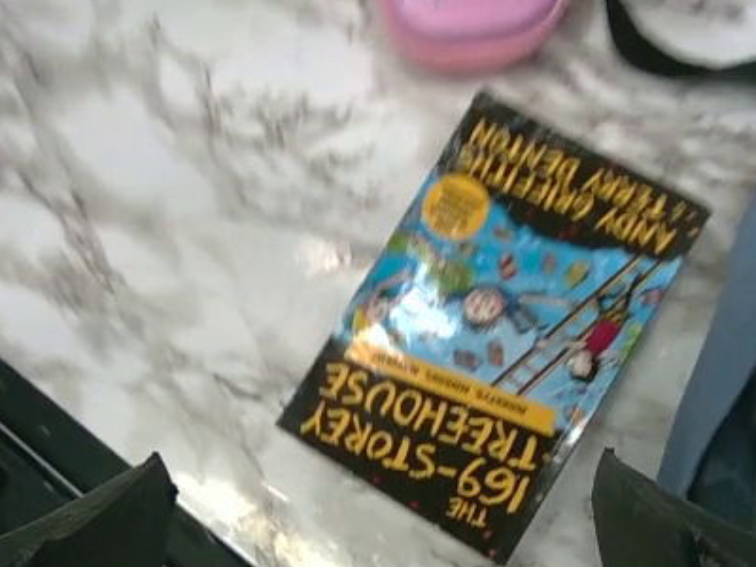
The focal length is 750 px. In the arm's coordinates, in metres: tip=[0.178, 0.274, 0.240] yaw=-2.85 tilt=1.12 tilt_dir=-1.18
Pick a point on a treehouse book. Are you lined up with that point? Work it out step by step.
Treehouse book: at (501, 324)
Going straight down, the gripper lands at: (485, 527)
Offset right in the picture: about 0.012 m
Offset up in the picture: about 0.096 m
Picture right, in the arm's axes = (cos(yaw), sin(yaw)) = (cos(-2.85), sin(-2.85)) = (-0.958, -0.287)
Picture up, in the arm's axes = (-sin(yaw), cos(yaw)) = (0.287, -0.958)
Move = offset right * picture right + offset up * picture up = 0.012 * (-0.958, -0.287) + 0.096 * (0.287, -0.958) = (0.016, -0.095) m
Goal = tip + move = (0.178, 0.274) + (0.016, -0.095) = (0.194, 0.179) m
Distance to move = sqrt(0.016^2 + (-0.095)^2) = 0.096 m
Lined up (within 0.02 m)? 0.096 >= 0.02, so no
